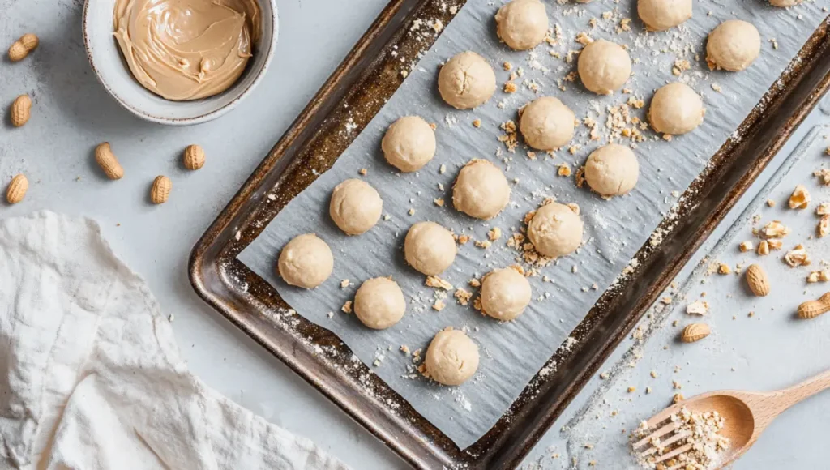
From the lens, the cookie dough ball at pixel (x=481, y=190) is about 561 millimeters away.
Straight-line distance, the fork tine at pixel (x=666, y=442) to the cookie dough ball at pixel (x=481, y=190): 168 millimeters.
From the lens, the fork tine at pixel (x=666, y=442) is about 584 millimeters away.
